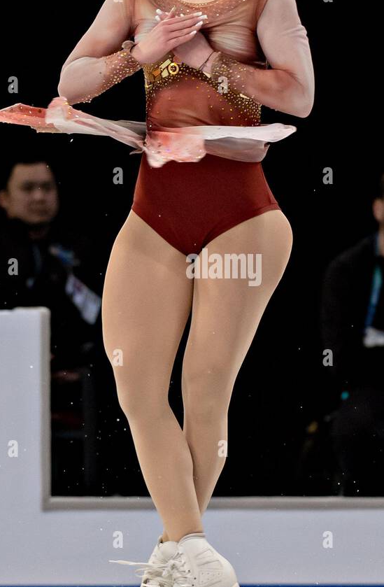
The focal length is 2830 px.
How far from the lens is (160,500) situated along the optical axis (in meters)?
4.92

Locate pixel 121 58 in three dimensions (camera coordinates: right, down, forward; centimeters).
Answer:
(-12, -40, 482)

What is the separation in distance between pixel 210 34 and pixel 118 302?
48cm

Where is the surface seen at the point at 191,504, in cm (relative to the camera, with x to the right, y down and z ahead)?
(0, 37, 491)

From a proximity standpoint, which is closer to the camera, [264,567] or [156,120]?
[156,120]

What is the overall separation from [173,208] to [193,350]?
0.25 metres

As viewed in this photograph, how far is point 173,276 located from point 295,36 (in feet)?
1.51

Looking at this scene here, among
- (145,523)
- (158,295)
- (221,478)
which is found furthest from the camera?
(221,478)

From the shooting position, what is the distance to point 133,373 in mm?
4802

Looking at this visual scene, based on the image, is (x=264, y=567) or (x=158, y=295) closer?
(x=158, y=295)

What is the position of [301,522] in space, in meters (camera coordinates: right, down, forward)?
(0.23, 0.48, 5.96)

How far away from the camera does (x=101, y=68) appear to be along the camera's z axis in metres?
4.85

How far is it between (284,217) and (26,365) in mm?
1231

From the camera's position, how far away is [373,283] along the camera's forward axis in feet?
23.5

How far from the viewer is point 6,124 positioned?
7.70 m

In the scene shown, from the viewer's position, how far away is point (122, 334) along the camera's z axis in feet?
15.7

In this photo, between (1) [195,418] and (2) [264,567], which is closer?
(1) [195,418]

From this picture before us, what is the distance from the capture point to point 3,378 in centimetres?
608

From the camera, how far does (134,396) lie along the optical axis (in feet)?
15.8

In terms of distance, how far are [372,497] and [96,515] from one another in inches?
23.6

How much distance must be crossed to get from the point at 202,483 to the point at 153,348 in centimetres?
33

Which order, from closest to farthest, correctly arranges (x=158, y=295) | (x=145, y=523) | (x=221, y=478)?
(x=158, y=295) → (x=145, y=523) → (x=221, y=478)

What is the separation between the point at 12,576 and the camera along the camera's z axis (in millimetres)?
6011
